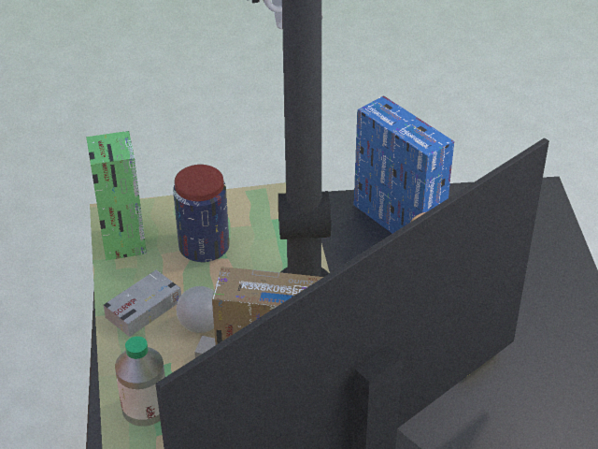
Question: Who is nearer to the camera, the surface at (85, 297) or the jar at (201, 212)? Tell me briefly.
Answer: The jar at (201, 212), it seems.

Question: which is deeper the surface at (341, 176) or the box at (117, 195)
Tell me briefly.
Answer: Looks like the surface at (341, 176).

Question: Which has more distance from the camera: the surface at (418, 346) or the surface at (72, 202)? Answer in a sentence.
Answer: The surface at (72, 202) is farther.

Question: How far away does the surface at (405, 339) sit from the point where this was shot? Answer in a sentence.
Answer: I'd say 1.41 m.

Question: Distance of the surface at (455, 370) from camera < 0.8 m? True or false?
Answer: false

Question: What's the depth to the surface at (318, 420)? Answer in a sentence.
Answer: I'd say 1.36 m.

